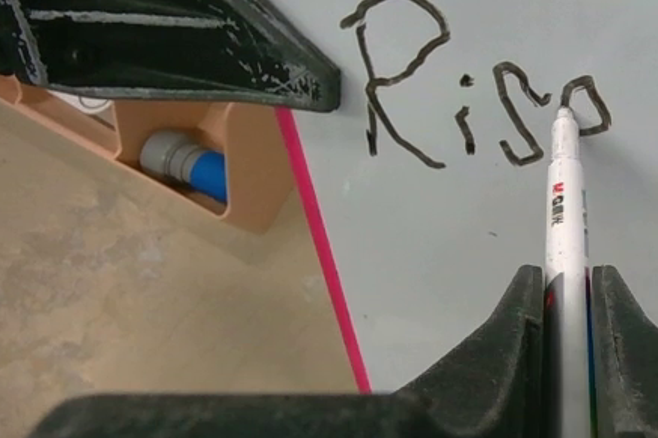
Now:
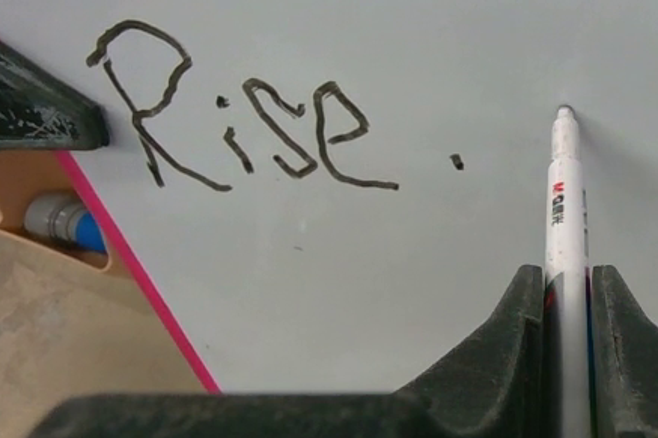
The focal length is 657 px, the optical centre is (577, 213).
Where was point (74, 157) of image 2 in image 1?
[294, 115]
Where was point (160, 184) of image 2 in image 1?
[373, 152]
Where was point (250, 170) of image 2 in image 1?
[471, 152]
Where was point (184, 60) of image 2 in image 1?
[442, 35]
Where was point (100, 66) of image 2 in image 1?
[352, 30]
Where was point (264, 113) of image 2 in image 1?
[506, 98]
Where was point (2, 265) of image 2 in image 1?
[105, 195]
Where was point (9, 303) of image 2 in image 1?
[111, 234]
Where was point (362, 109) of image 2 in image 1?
[607, 107]
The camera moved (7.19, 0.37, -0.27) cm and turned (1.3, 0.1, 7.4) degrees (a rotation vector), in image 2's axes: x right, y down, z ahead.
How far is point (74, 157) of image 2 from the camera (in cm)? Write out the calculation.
In image 1: (294, 115)
Lens distortion: too large to triangulate
Depth by eye: about 21.5 cm
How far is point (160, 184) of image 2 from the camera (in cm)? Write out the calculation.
In image 1: (373, 152)
Lens distortion: small
With the camera's turn undone = (373, 152) rotated by (-1.3, -0.1, -7.4) degrees = (367, 194)
Shift in x = 367 - 160 = 207 px
Pixels from centre = 367 - 577 = -210 px
Depth = (focal length * move right - pixels from centre * move ahead) / shift = (657 * 7.19 - (-210) * (-0.27)) / 207 = (4723.83 - 56.7) / 207 = 4667.13 / 207 = 22.5 cm
